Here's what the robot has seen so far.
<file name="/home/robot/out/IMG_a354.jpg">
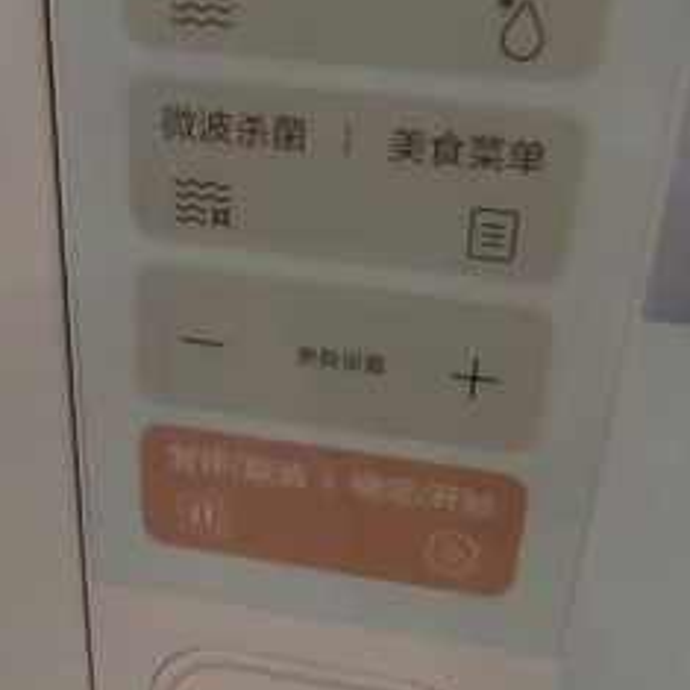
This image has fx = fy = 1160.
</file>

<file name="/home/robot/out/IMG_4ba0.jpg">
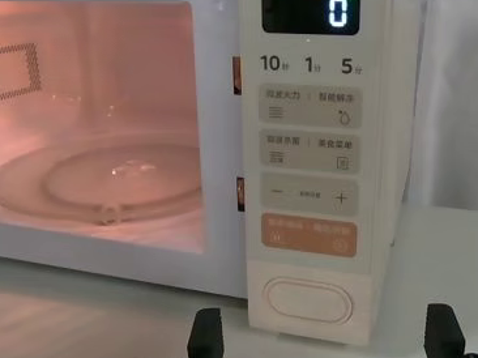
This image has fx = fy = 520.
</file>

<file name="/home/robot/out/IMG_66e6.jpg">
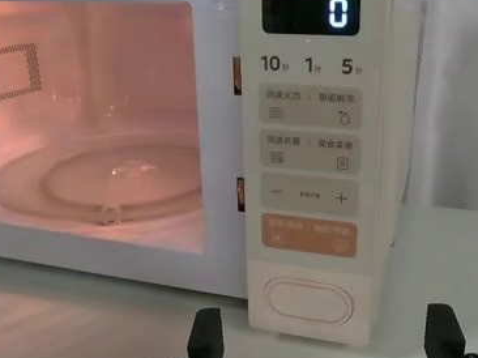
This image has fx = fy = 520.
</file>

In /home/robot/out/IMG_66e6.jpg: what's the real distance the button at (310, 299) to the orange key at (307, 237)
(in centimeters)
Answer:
That's roughly 4.5 centimetres.
